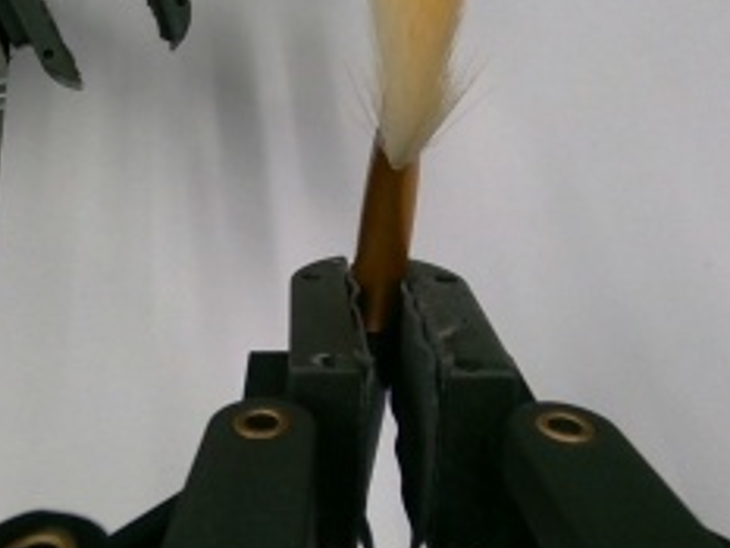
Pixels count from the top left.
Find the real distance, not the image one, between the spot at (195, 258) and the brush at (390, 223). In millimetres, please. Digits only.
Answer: 215
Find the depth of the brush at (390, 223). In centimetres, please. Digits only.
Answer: 9.5
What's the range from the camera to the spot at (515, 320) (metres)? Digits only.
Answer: 0.272
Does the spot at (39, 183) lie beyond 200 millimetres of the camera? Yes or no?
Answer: Yes.
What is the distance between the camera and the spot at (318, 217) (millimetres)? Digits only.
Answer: 302
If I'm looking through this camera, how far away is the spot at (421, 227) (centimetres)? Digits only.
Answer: 29.7
